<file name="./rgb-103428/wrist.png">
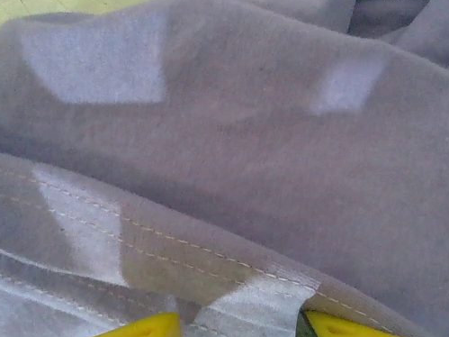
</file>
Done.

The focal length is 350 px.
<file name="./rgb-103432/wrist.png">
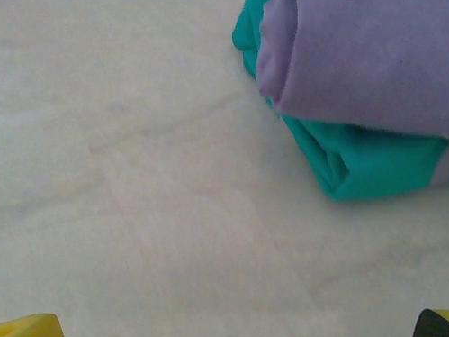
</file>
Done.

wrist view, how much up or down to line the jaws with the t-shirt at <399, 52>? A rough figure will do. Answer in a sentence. In the gripper frame, the t-shirt at <399, 52>'s up/down displacement from the approach line is 6 centimetres up.
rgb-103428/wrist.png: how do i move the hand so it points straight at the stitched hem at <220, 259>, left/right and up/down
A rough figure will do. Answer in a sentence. You point straight at the stitched hem at <220, 259> after moving 0 centimetres to the left and 2 centimetres up.
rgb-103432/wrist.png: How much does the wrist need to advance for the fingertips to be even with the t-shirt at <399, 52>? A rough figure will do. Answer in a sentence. For the fingertips to be even with the t-shirt at <399, 52>, the arm must advance 7 centimetres.
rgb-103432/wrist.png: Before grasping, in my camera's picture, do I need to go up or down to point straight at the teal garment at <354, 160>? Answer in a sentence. In the camera picture, the vertical way to aim at the teal garment at <354, 160> is up.
